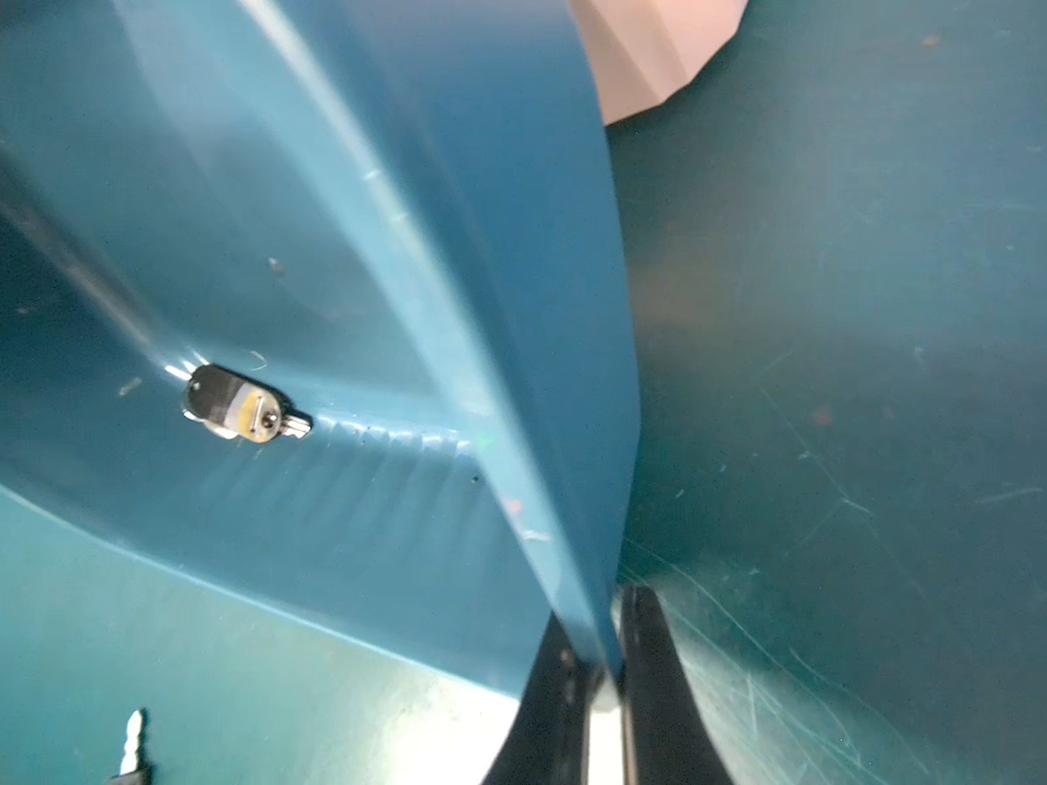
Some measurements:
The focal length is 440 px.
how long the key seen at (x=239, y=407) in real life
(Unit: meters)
0.051 m
